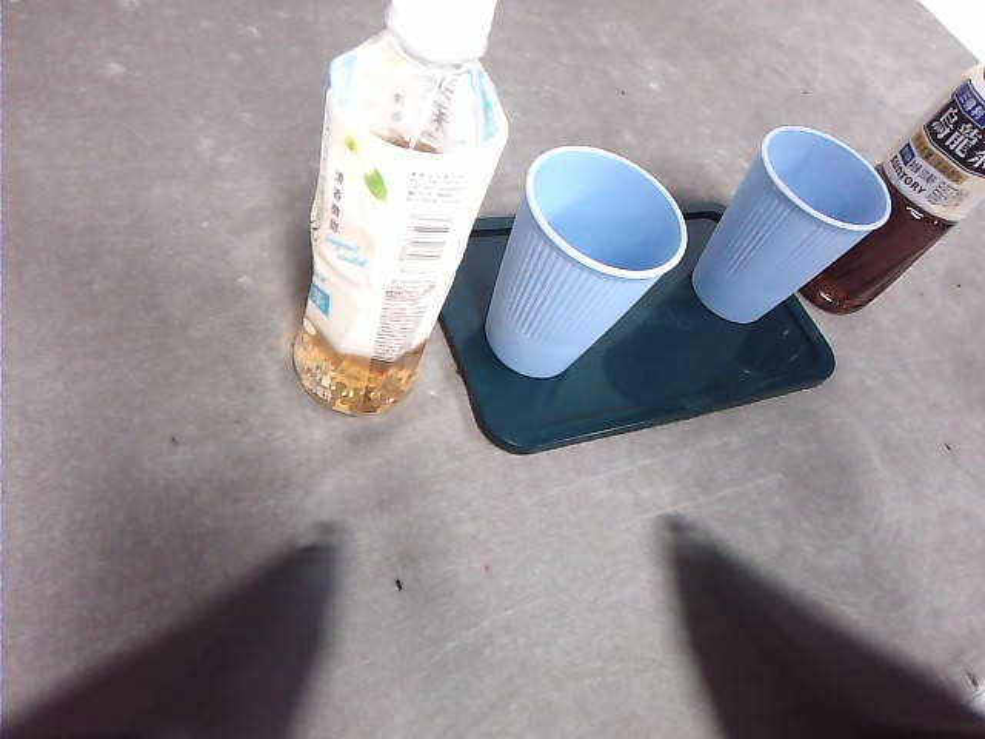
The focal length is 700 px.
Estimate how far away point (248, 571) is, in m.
0.301
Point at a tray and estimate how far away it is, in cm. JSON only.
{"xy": [671, 362], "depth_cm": 43.7}
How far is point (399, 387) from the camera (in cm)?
34.7
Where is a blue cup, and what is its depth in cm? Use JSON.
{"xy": [601, 230], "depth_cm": 37.8}
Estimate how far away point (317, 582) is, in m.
0.113
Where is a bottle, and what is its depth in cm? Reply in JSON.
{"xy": [416, 122], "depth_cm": 22.7}
